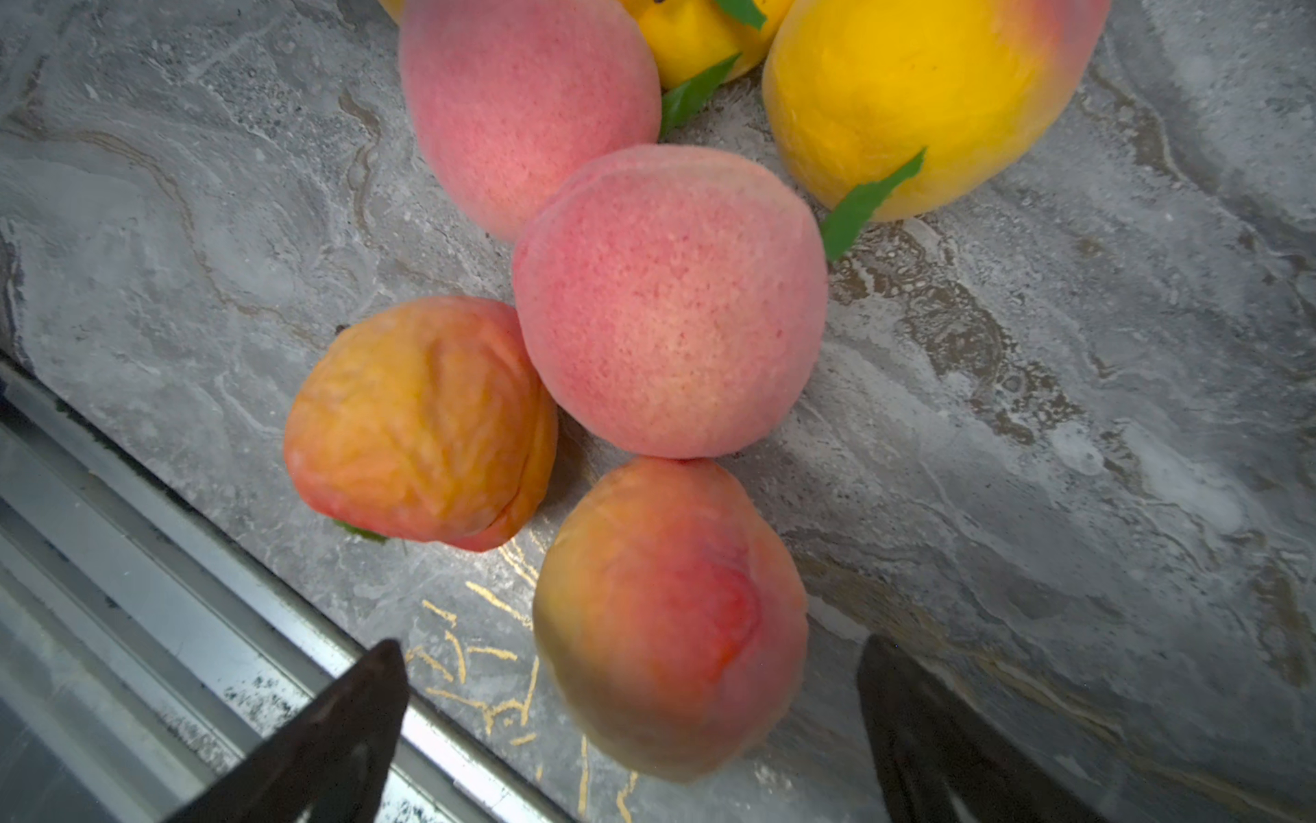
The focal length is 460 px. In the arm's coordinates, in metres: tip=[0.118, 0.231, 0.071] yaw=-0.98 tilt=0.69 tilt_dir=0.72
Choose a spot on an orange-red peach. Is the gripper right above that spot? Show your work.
Orange-red peach: at (669, 621)
Where the gripper would land: (640, 665)
Gap right in the picture ≈ 0.007 m
Gap up in the picture ≈ 0.010 m
Picture right, in the arm's axes = (cos(yaw), sin(yaw)) = (cos(-0.98), sin(-0.98)) = (0.557, -0.830)
Picture up, in the arm's axes = (-sin(yaw), cos(yaw)) = (0.830, 0.557)
Move = gap right × picture right + gap up × picture up = 0.007 × (0.557, -0.830) + 0.010 × (0.830, 0.557) = (0.012, 0.000) m
Goal = tip + move = (0.118, 0.231) + (0.012, 0.000) = (0.130, 0.231) m
Length of the move = √(0.012² + 0.000²) = 0.012 m
Lined up (within 0.02 m)? 0.012 < 0.02, so yes
